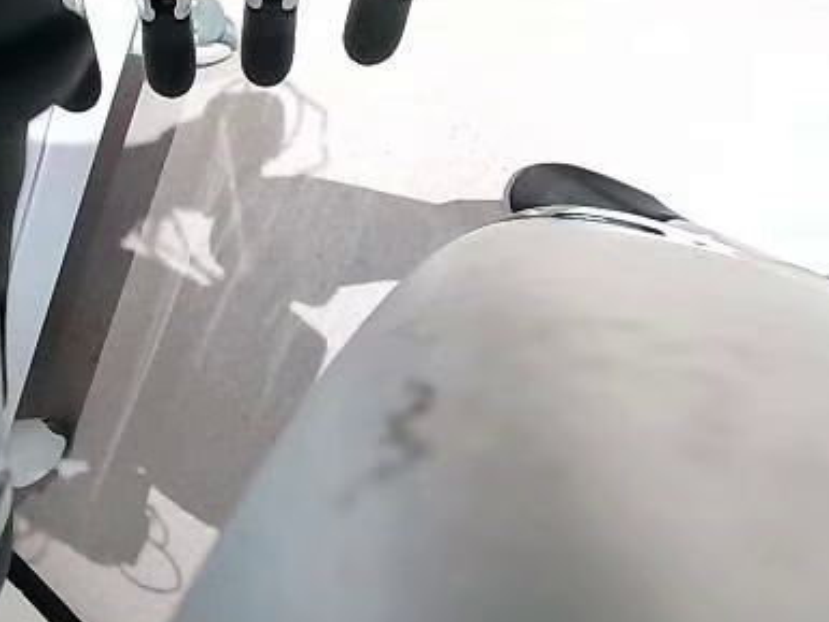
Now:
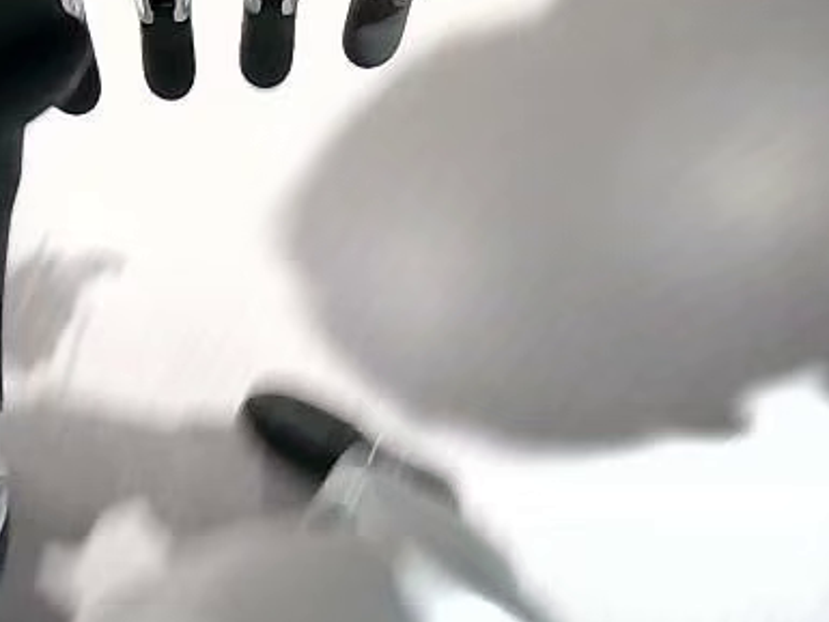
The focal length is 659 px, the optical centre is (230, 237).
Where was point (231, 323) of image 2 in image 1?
[483, 141]
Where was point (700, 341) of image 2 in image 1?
out of view
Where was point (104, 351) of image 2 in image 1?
[347, 173]
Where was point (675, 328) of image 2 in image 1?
out of view
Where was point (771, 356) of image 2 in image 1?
out of view
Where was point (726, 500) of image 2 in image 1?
out of view
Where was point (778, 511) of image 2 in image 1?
out of view
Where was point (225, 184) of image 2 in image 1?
out of view
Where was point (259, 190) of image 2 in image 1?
out of view
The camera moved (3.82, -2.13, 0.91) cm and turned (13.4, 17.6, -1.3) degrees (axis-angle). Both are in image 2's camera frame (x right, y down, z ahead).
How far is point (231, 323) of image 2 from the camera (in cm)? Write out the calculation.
Same point in image 1: (483, 141)
Lens distortion: small
Without the rotation = (483, 141) rotated by (-13.4, -17.6, 1.3) degrees = (268, 301)
Shift in x = 268 - 231 = 37 px
Pixels from centre = 268 - 230 = 38 px
Depth = (focal length * move right - pixels from centre * move ahead) / shift = (659 * 3.82 - 38 * 0.91) / 37 = (2517.38 - 34.58) / 37 = 2482.8 / 37 = 67.1 cm
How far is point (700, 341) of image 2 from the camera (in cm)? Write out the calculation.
Same point in image 1: out of view, so can't triangulate
Estimated depth ~ 57.9 cm
